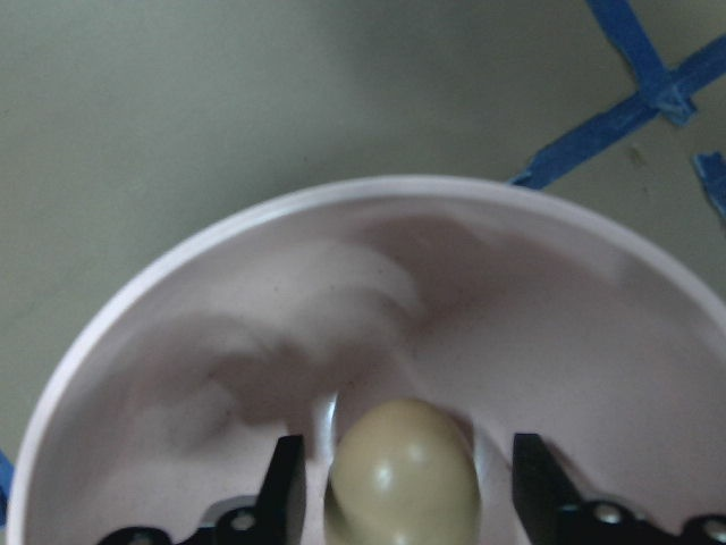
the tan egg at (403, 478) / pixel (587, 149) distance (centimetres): 10.6
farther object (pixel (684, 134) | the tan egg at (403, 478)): pixel (684, 134)
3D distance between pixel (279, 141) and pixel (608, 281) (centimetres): 9.9
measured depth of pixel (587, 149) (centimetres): 15.4
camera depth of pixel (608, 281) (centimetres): 13.6
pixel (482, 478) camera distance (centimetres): 15.9
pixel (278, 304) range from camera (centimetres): 14.7
